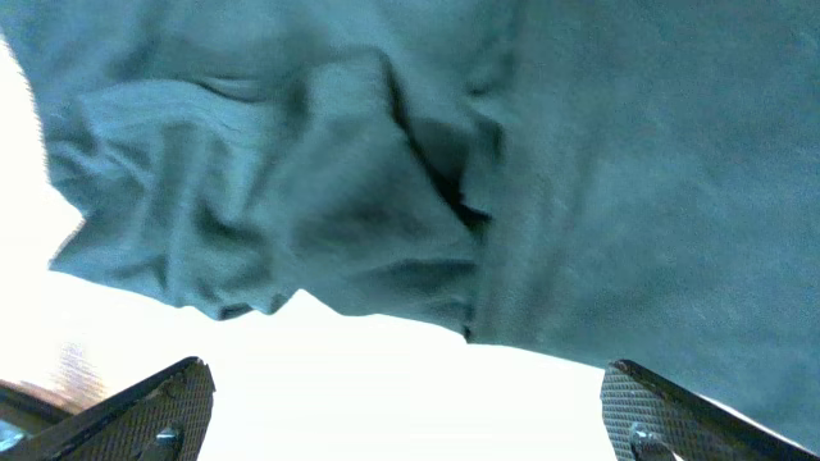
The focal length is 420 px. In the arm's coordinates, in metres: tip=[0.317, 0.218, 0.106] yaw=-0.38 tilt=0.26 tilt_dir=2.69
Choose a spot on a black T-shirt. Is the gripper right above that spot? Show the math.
Black T-shirt: at (516, 172)
Spot straight below the gripper: (470, 211)
Error right in the image ~ 0.019 m
Error up in the image ~ 0.020 m
Image right, in the arm's axes = (cos(yaw), sin(yaw)) = (cos(-0.38), sin(-0.38)) = (0.929, -0.371)
Image up, in the arm's axes = (-sin(yaw), cos(yaw)) = (0.371, 0.929)
Move = error right * image right + error up * image up = 0.019 * (0.929, -0.371) + 0.020 * (0.371, 0.929) = (0.025, 0.012) m
Target = tip + move = (0.317, 0.218) + (0.025, 0.012) = (0.342, 0.230) m
Length of the move = sqrt(0.025**2 + 0.012**2) = 0.028 m
Lined up (within 0.02 m)? 0.028 >= 0.02, so no
